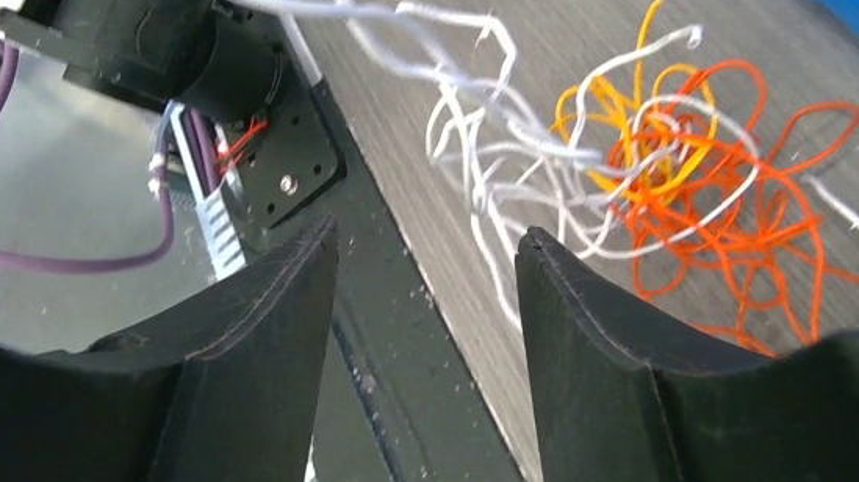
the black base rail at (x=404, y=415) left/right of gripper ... Left
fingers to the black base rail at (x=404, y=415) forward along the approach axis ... 0.018 meters
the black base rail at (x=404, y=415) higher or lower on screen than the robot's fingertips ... Lower
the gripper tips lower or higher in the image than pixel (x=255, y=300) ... Higher
